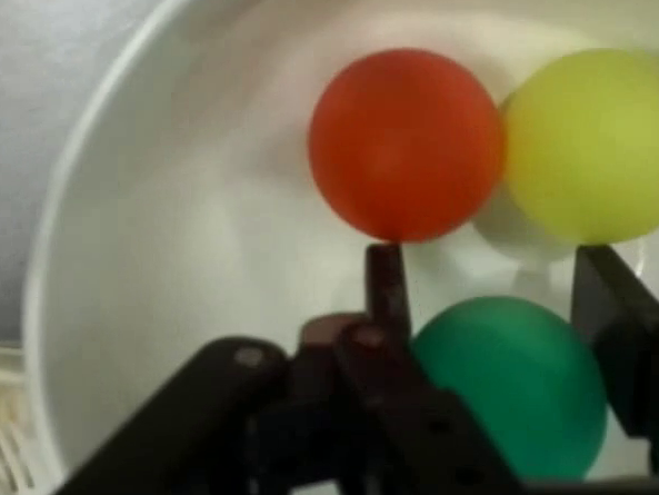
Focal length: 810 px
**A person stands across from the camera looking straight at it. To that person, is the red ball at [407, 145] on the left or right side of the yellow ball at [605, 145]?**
right

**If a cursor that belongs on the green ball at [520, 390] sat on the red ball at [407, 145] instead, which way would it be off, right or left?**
left

